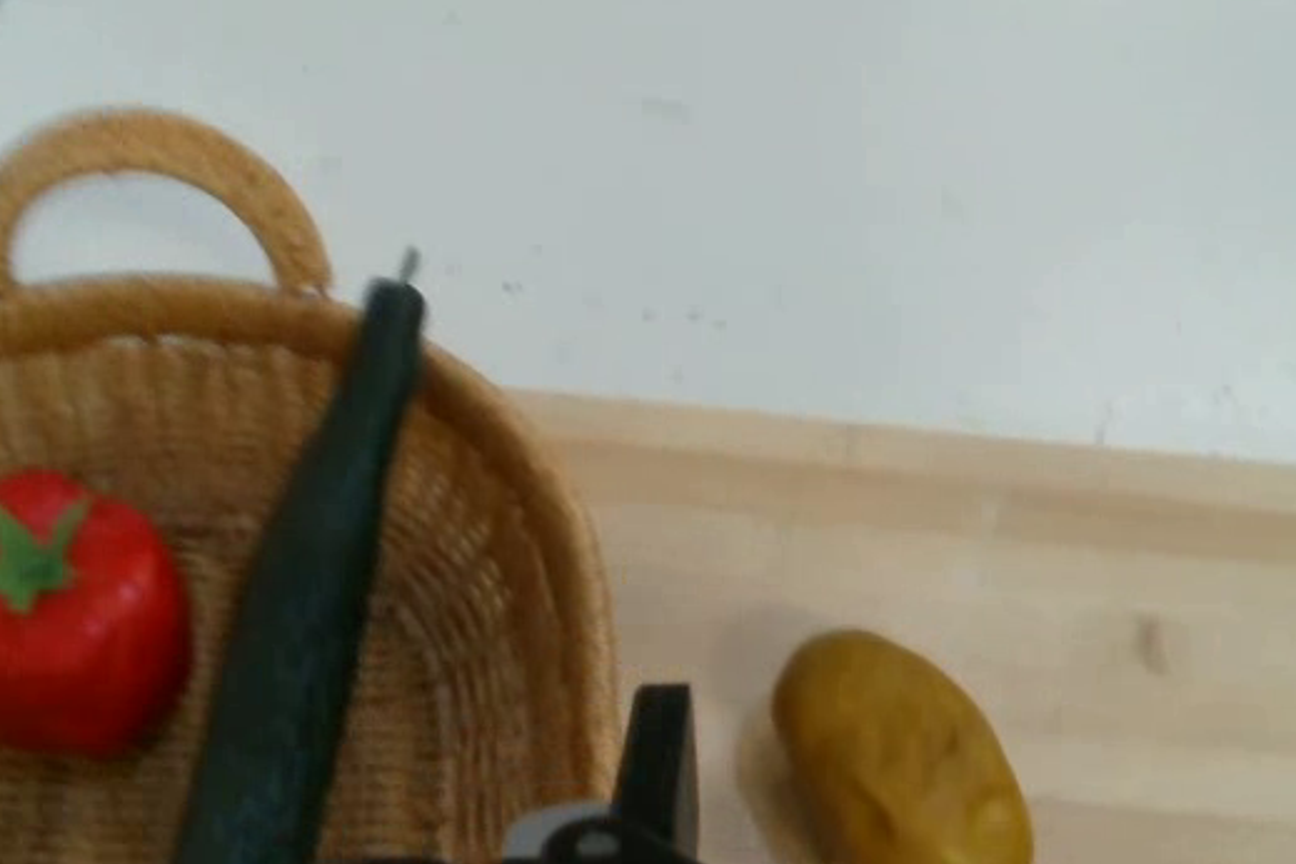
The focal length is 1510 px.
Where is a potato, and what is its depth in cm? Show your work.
Pixel: (900, 772)
Endpoints: (805, 821), (994, 736)
Span in pixels = sqrt((994 - 805)^2 + (821 - 736)^2) = 207 px
Actual span: about 5.9 cm
Depth = focal length * actual span / span in pixels = 1510 * 5.9 / 207 = 43.0 cm
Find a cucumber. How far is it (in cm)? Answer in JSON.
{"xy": [278, 692], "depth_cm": 39.1}
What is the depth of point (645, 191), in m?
0.633
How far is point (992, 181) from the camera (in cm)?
65.5
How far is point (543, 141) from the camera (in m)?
0.645
